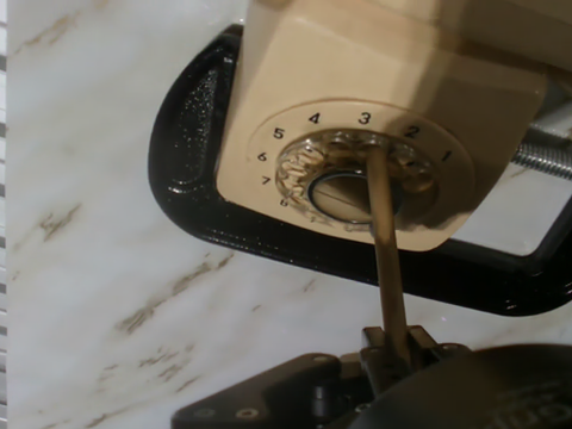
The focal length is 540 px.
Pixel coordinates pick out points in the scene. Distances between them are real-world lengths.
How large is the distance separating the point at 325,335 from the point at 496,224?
15.2 cm

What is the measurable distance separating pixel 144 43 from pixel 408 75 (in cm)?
16.9

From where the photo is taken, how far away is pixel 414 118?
21.4 cm

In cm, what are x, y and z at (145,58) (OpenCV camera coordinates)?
(-8.0, -8.9, 31.2)

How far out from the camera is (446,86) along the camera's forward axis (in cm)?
20.4

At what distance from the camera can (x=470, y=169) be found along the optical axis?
9.24 inches

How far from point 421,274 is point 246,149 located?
17.2 centimetres

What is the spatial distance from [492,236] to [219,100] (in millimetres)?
198

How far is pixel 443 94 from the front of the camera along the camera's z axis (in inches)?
8.12

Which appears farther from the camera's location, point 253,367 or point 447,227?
point 253,367

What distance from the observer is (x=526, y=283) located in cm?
36.0

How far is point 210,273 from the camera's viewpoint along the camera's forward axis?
39.1cm

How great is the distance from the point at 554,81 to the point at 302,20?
0.104 meters

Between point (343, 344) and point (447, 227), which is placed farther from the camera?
point (343, 344)

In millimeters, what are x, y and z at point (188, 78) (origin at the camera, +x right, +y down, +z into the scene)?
(-53, -75, 297)

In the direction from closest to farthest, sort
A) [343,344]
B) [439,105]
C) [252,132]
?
1. [439,105]
2. [252,132]
3. [343,344]

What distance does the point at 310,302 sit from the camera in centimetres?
39.8

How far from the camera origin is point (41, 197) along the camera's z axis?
0.368 meters

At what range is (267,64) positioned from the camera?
21.2cm

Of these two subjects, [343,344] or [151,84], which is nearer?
[151,84]

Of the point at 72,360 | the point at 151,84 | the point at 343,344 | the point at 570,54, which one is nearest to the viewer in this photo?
the point at 570,54

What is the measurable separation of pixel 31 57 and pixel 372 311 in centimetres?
27.8

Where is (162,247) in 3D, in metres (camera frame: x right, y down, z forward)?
(-0.087, 0.023, 0.382)
